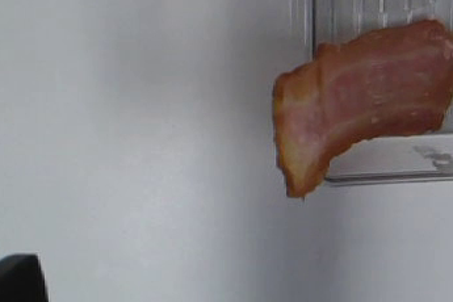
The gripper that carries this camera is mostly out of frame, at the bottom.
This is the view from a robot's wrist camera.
Q1. Is the closest approach of the TCP's axis to the bacon strip within 0.019 meters? Return a boolean.
A1. false

Q2. How much more forward travel do the fingers need to be level with the bacon strip in m?
A2. 0.159 meters

